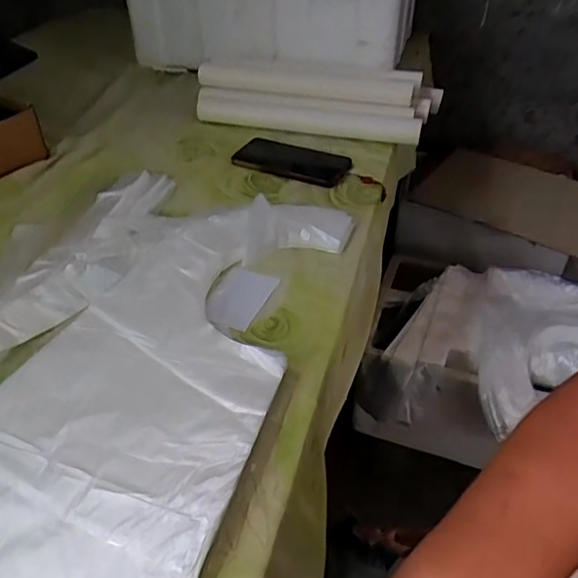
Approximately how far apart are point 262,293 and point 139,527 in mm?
271

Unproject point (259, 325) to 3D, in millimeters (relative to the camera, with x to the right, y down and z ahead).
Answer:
(-30, 37, 524)

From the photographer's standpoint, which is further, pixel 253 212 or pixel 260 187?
pixel 260 187

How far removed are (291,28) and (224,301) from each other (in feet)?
2.079

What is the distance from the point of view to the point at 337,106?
0.829 meters

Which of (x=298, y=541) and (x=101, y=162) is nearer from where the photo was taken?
(x=298, y=541)

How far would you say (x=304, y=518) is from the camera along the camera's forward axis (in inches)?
16.08

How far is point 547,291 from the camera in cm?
107.2

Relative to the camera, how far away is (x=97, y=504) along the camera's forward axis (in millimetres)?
367

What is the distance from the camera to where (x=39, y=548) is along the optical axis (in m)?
0.347

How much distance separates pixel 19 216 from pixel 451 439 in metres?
0.870

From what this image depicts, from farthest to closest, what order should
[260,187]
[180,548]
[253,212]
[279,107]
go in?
[279,107] > [260,187] > [253,212] > [180,548]

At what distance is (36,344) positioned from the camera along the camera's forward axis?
0.506 meters

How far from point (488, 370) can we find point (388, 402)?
0.646ft

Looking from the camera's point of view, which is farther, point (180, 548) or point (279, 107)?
point (279, 107)

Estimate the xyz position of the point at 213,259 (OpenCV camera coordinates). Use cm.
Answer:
(-8.3, -3.3, 57.6)

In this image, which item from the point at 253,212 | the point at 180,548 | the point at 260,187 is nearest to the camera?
the point at 180,548

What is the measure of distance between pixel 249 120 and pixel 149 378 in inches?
21.07

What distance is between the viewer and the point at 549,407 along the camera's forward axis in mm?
335

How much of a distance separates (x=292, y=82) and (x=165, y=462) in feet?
2.122

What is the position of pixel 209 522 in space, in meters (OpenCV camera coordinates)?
(-0.054, 0.157, 0.353)

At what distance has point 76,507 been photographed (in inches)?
14.43

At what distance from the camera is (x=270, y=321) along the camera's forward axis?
52.5 centimetres
